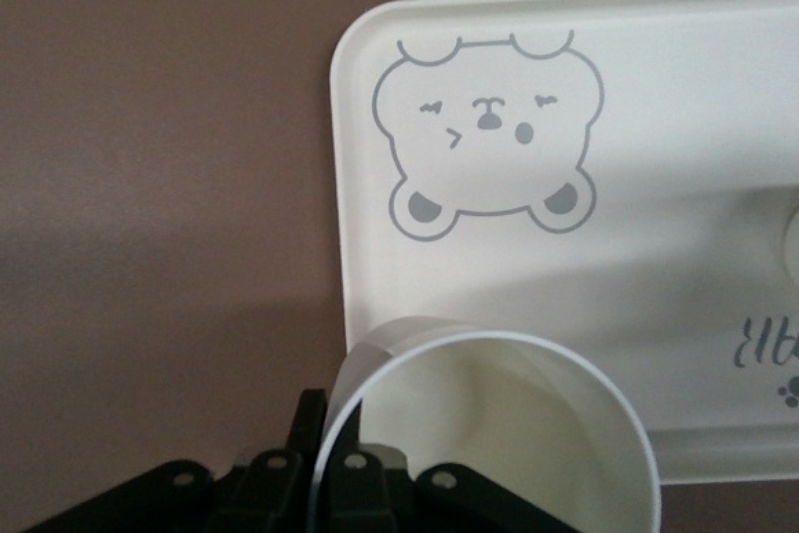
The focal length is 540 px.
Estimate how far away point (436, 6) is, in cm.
23.0
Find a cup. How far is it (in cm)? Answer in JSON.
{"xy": [503, 404], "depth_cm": 19.2}
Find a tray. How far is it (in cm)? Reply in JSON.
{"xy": [568, 164], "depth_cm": 24.2}
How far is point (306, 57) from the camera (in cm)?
24.2
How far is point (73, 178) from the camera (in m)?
0.25
